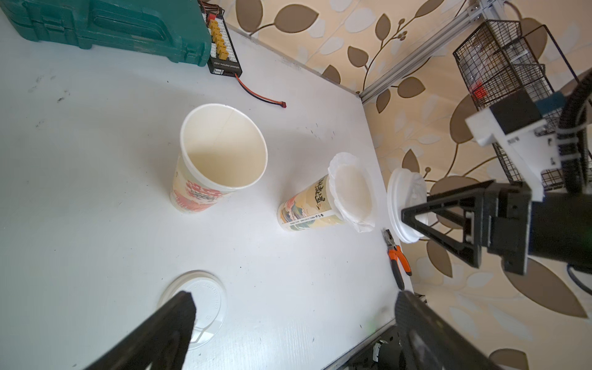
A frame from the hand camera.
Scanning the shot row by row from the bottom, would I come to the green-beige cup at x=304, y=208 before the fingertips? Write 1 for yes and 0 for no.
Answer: 0.
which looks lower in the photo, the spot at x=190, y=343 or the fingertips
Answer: The spot at x=190, y=343.
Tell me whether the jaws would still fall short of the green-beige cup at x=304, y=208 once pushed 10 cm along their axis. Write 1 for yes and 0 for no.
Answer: 1
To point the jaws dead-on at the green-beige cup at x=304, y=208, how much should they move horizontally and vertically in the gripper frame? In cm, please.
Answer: 1.6 cm to the right / 10.0 cm down.
